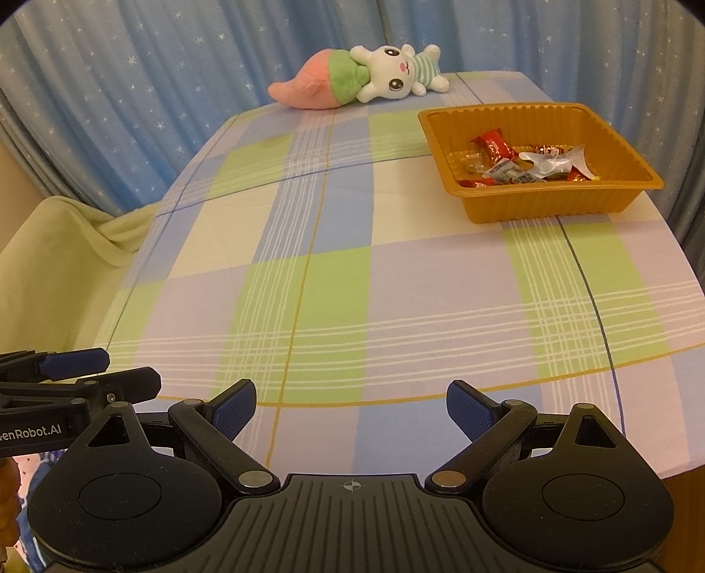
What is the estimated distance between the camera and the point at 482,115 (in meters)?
0.39

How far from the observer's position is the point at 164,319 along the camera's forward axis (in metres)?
0.38

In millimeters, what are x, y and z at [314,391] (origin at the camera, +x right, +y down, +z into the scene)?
(-33, 75, 278)

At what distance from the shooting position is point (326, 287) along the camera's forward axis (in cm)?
34.2

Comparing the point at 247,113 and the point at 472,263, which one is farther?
the point at 247,113

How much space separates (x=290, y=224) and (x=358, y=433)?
28.2cm

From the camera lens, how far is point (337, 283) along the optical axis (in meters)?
0.34

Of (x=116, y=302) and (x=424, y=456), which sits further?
(x=116, y=302)

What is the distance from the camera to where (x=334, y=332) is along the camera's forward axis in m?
0.31

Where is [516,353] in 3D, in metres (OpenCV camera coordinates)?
(0.138, 0.041, 0.250)

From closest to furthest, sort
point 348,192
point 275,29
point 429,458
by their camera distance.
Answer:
point 429,458 < point 348,192 < point 275,29

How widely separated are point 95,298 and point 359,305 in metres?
1.30

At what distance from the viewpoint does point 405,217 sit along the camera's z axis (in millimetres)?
373

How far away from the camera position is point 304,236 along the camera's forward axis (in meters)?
0.40

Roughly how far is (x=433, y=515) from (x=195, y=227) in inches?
21.09

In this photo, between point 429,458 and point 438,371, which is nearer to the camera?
point 429,458

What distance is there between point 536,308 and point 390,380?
149mm

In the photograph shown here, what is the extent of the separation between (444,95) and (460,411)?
66.6cm

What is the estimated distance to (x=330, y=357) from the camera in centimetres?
29.4

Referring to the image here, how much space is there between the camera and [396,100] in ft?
1.90

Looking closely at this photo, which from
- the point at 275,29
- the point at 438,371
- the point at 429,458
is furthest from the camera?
the point at 275,29

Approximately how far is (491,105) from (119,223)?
1.34 metres

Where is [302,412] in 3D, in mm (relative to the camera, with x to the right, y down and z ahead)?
(-42, 92, 269)
